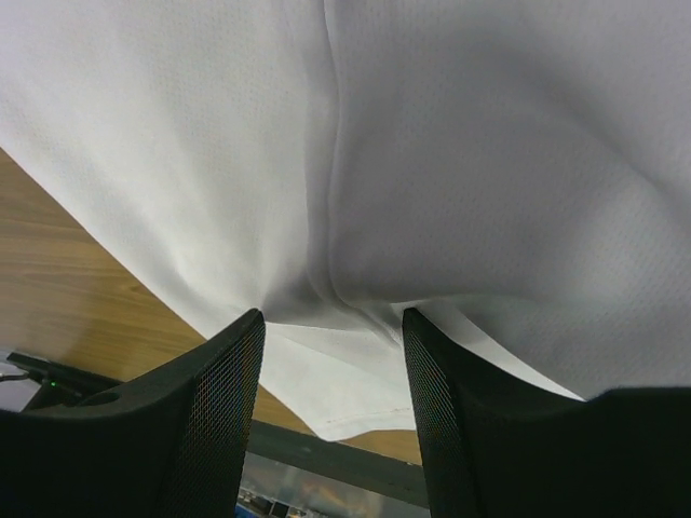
1. In which lateral direction, left or right, does the white shirt at pixel 454,162 sit relative to the gripper?
A) right B) left
A)
